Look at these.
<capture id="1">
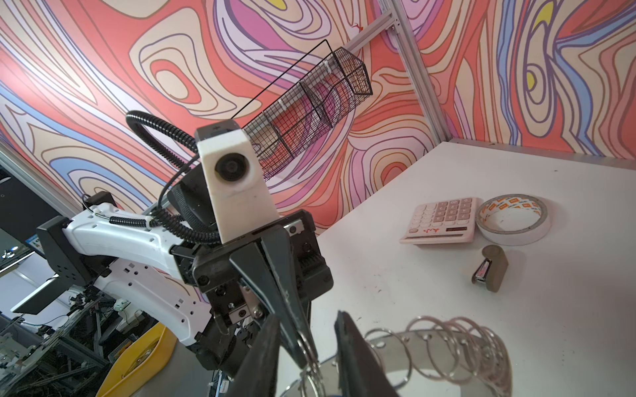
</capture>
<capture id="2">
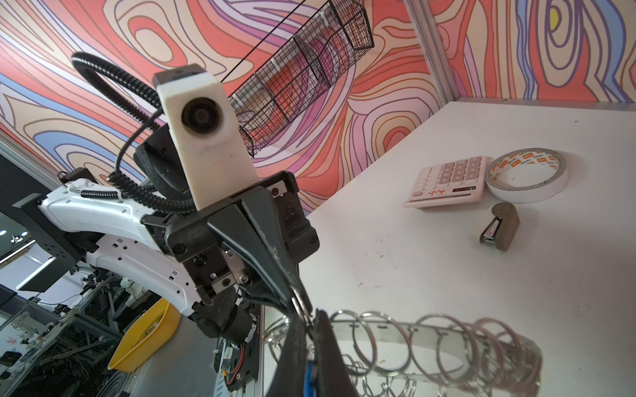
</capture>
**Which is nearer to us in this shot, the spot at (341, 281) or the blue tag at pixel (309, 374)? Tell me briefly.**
Closer: the blue tag at pixel (309, 374)

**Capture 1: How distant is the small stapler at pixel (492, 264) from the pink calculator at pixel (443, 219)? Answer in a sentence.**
The distance is about 5.0 inches.

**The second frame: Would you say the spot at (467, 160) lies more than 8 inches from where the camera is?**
Yes

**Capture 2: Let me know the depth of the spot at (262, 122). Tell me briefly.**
About 24.1 inches.

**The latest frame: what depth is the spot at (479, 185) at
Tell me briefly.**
Maybe 14.5 inches.

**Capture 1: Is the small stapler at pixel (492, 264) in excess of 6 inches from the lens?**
Yes

